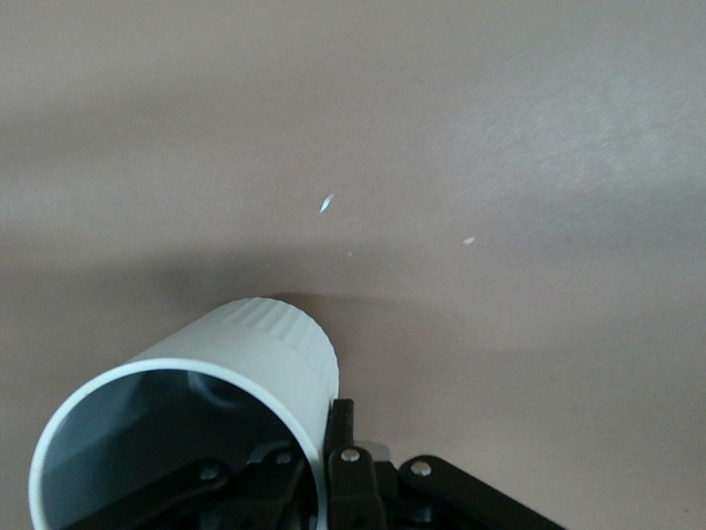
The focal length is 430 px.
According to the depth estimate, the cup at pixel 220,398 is 20.5 cm from the camera.
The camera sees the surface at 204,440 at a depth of 18.8 cm.
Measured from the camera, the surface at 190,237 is 21.2 cm away.
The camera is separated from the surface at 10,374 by 23.3 cm.
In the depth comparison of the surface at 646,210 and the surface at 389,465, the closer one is the surface at 389,465.
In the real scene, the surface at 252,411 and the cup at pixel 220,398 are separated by 1.7 cm, point to point.
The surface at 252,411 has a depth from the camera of 20.5 cm.
